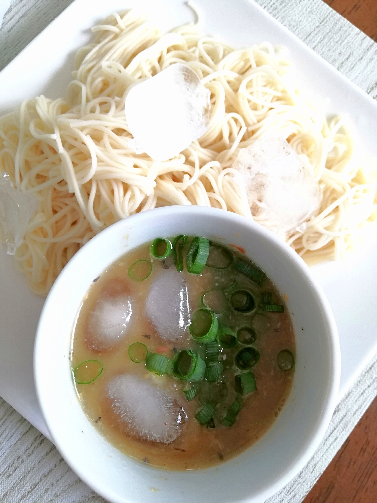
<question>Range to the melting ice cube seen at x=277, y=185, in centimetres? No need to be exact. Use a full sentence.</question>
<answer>From the lens, the melting ice cube seen at x=277, y=185 is about 26 cm away.</answer>
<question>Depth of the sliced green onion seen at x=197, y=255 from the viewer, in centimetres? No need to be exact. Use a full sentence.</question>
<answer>In camera coordinates, the sliced green onion seen at x=197, y=255 has a depth of 22 cm.</answer>
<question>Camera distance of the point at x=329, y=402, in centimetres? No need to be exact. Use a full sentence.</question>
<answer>The z-distance from the camera to the point at x=329, y=402 is 20 cm.</answer>
